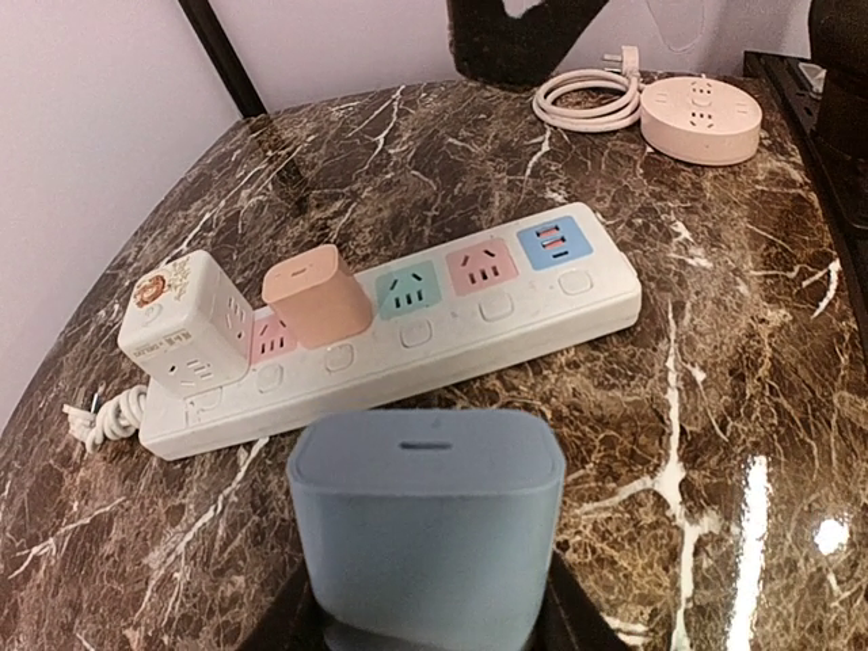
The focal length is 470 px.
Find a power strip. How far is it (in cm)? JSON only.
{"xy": [529, 288], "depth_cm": 22.7}
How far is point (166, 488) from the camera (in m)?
0.254
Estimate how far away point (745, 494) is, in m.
0.160
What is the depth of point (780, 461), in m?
0.162
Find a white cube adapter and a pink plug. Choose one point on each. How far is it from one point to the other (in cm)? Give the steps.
White cube adapter: pixel (187, 319), depth ≈ 20.6 cm
Pink plug: pixel (312, 290), depth ≈ 21.3 cm
Gap across the image ≈ 6.3 cm
Depth gap = 21.3 − 20.6 = 0.7 cm
Total distance = √(gap across the image² + depth gap²) = √(6.3² + 0.7²) = 6.3 cm
